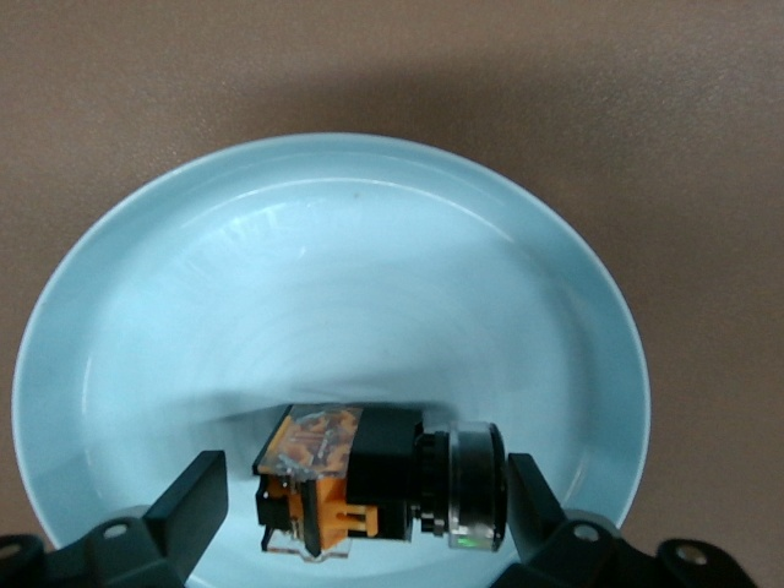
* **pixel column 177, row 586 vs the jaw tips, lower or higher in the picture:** lower
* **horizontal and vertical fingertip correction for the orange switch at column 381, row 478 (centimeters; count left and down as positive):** [-0.7, -1.9]
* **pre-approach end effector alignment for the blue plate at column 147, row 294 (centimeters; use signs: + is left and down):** [6.1, -6.6]
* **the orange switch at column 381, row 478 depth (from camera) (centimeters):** 12.4
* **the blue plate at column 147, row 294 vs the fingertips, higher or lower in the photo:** higher
